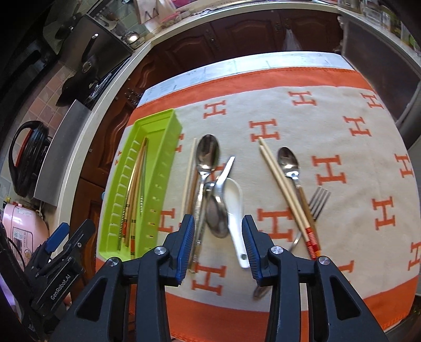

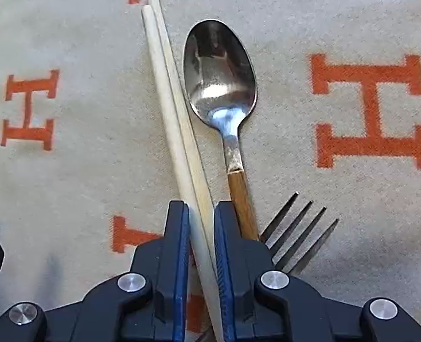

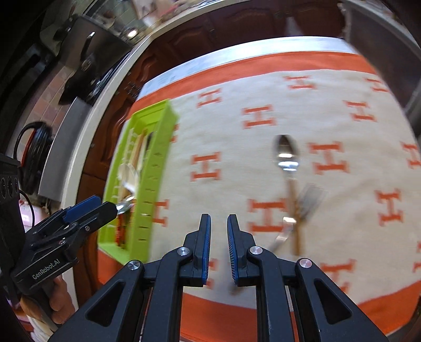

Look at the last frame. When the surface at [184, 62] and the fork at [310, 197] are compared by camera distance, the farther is the surface at [184, 62].
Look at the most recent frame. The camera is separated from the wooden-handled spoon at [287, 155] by 8in.
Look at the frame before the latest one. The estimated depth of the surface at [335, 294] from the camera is 5in.
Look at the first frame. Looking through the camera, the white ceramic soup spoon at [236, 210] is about 8in away.
